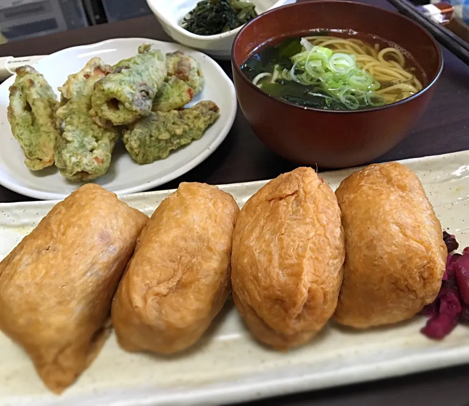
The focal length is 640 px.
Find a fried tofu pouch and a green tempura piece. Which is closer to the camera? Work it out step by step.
Fried tofu pouch: pixel (288, 258), depth ≈ 26.6 cm
Green tempura piece: pixel (82, 129), depth ≈ 36.4 cm
Compare the depths: 26.6 < 36.4
Closer: fried tofu pouch
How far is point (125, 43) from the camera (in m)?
0.45
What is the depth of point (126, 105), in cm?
35.7
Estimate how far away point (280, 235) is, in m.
0.27
